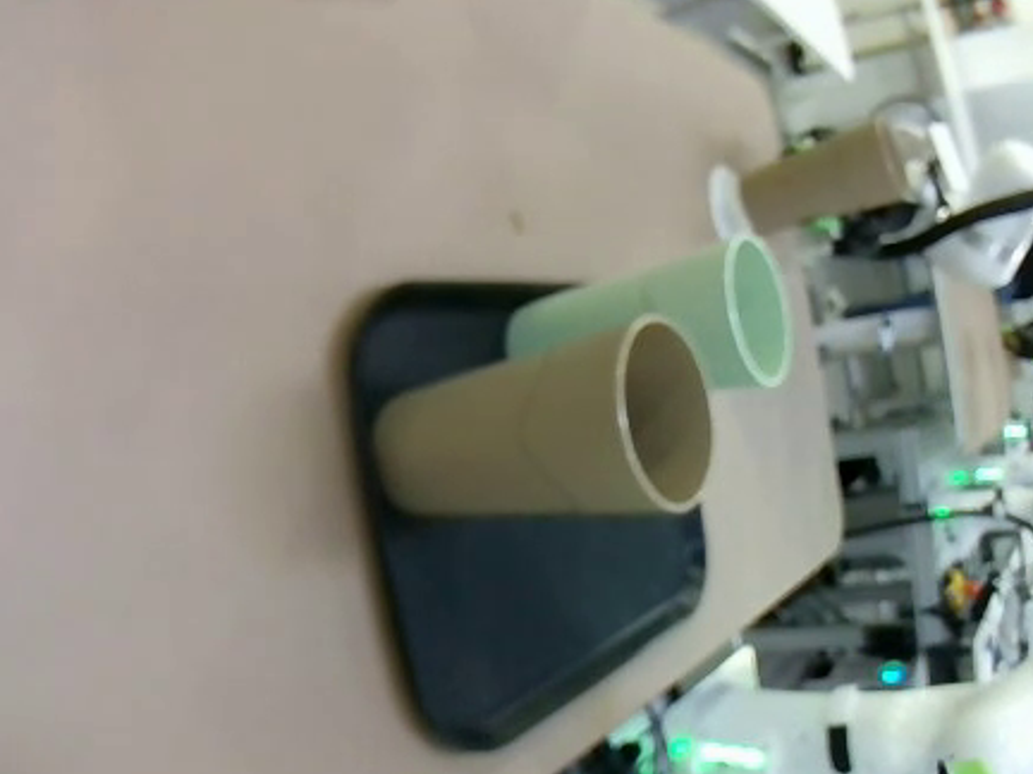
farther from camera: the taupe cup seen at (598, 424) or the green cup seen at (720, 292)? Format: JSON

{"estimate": "green cup"}

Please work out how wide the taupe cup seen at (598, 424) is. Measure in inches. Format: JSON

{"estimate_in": 2.8}

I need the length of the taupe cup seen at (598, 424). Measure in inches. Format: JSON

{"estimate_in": 6.5}

